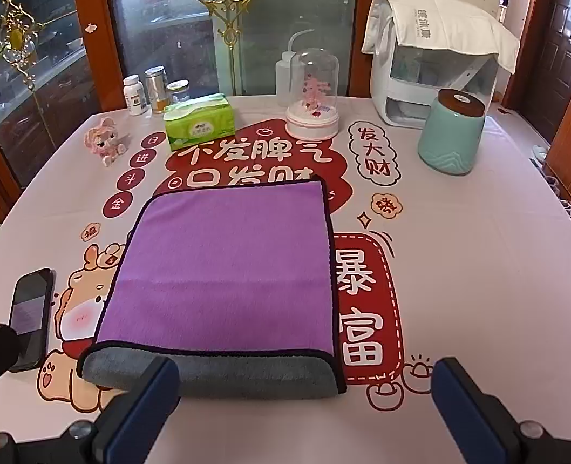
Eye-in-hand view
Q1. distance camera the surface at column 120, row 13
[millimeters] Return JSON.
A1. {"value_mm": 632}

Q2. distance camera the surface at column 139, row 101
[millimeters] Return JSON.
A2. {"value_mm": 737}

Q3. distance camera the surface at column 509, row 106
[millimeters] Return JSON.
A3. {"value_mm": 2594}

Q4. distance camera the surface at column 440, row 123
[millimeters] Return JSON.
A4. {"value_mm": 504}

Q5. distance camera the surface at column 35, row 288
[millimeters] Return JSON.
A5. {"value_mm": 387}

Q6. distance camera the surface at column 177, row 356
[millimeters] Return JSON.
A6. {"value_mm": 325}

